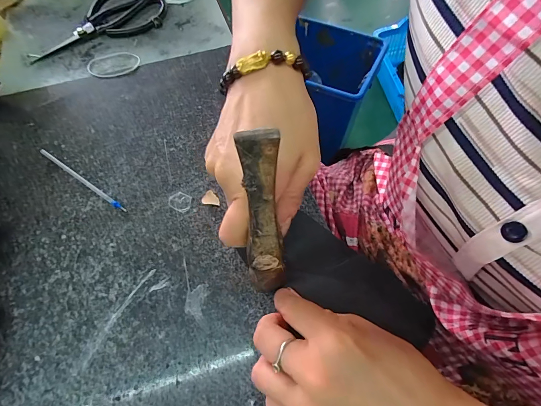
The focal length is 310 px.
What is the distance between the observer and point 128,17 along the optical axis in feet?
1.43

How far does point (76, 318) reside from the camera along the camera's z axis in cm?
24.4

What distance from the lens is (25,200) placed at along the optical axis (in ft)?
0.97

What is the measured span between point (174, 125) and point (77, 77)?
0.16m

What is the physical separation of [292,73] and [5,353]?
29.4 cm

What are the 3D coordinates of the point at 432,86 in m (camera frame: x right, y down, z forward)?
(0.101, -0.072, 0.191)

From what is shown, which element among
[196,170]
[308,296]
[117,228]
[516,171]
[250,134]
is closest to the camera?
[250,134]

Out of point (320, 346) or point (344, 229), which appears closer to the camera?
point (320, 346)

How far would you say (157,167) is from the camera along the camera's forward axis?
313mm

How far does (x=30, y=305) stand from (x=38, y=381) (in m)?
0.06

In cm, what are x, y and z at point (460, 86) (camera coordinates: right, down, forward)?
(11.0, -6.8, 17.8)

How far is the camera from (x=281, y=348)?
17.8 cm

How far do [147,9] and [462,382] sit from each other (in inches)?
23.06

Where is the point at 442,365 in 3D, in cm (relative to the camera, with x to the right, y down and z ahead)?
(15.9, 15.1, 28.3)

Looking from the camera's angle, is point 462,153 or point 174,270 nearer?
point 462,153

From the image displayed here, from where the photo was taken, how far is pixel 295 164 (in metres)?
0.20

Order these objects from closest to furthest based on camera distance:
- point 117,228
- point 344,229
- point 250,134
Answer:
point 250,134 → point 117,228 → point 344,229

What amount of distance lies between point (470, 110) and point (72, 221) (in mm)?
330

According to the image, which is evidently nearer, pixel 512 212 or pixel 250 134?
pixel 250 134

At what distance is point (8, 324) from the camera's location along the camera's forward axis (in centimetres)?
24.2

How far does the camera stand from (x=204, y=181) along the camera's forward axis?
306mm

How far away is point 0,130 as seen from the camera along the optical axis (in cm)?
33.6

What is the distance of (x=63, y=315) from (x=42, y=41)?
0.38 m
